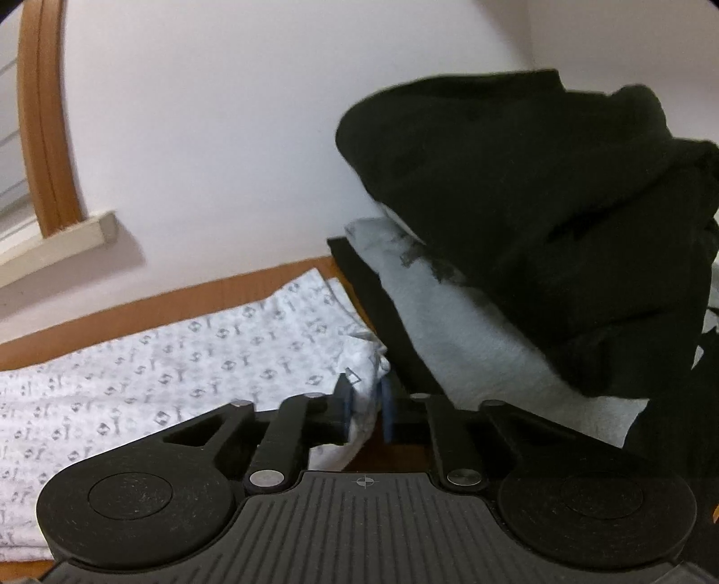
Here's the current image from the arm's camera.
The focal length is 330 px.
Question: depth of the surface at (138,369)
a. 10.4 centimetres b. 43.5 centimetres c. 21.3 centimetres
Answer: c. 21.3 centimetres

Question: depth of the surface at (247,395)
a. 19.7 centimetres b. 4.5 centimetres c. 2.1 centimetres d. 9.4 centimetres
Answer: a. 19.7 centimetres

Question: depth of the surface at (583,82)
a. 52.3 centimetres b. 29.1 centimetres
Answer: b. 29.1 centimetres

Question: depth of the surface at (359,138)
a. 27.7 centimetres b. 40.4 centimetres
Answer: a. 27.7 centimetres

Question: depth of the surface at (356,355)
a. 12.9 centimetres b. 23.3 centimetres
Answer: a. 12.9 centimetres

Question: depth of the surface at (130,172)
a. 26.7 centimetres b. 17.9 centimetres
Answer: a. 26.7 centimetres

